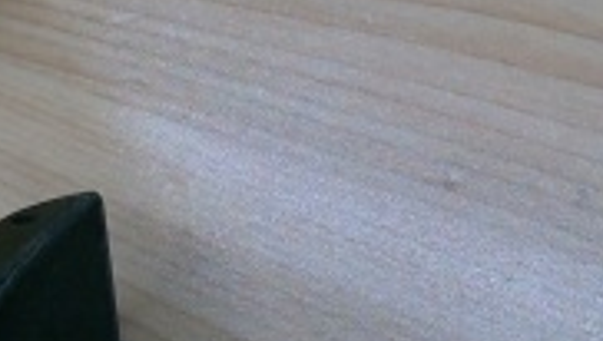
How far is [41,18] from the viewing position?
0.13 meters

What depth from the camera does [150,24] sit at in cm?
13.1

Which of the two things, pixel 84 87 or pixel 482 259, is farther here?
pixel 84 87

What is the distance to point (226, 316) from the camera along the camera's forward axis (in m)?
0.10

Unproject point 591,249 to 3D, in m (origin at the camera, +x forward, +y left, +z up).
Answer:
(0.104, -0.043, -0.012)

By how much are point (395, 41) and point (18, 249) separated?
0.250 ft

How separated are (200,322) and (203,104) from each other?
3.8cm

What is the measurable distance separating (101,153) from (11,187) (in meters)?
0.01

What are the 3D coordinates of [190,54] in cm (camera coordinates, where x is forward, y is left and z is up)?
(12.7, 1.9, 2.0)

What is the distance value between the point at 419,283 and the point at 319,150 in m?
0.03

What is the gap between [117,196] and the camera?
11.4 cm

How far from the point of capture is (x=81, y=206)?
0.08m

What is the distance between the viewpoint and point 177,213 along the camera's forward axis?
11.2 centimetres

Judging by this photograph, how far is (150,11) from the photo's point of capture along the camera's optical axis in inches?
5.21

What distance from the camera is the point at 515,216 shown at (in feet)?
0.35

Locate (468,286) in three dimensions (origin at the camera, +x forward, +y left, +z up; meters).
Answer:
(0.102, -0.024, -0.017)

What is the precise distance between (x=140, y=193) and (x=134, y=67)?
25 mm

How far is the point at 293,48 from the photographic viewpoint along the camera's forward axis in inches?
4.96

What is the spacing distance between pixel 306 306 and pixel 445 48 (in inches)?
2.04

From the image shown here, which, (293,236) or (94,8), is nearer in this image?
(293,236)
